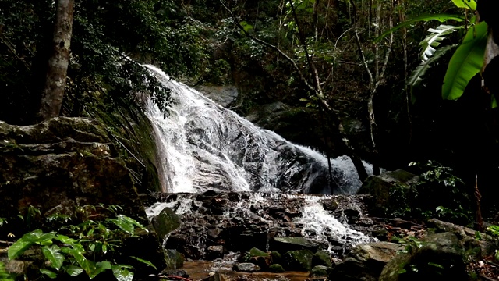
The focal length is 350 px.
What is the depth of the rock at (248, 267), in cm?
481.6
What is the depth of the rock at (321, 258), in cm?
500.0
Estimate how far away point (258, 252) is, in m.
5.31
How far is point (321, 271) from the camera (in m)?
4.54
